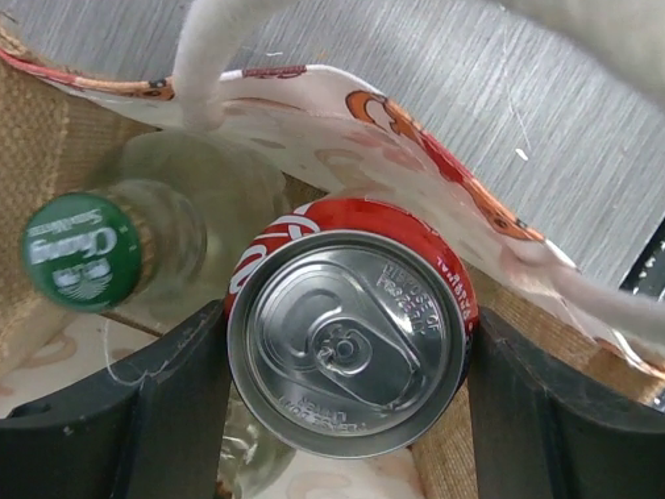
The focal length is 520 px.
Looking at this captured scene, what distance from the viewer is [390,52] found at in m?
0.271

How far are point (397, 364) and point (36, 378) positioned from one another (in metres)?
0.161

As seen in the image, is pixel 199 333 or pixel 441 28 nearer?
pixel 199 333

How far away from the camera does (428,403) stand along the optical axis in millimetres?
116

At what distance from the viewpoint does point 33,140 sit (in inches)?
5.23

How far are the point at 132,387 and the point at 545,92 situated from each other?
0.878 feet

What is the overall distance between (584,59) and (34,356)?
12.02 inches

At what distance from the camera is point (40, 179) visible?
5.55 inches

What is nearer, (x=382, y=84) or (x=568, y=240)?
(x=382, y=84)

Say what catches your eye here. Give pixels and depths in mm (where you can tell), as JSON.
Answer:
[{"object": "green-capped glass bottle", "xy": [82, 250]}, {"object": "red soda can", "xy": [352, 333], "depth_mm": 115}]

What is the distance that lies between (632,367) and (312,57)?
0.681ft

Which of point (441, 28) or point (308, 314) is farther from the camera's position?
point (441, 28)

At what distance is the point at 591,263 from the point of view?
0.974 feet

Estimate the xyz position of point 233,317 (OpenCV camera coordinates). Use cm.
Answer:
(-2.3, 1.6, 12.0)

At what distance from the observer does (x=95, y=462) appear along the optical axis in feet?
0.216

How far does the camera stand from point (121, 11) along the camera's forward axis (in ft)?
0.857

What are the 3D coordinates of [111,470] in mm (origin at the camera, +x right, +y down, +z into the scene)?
(-30, 30, 71)

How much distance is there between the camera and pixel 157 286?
4.98 inches
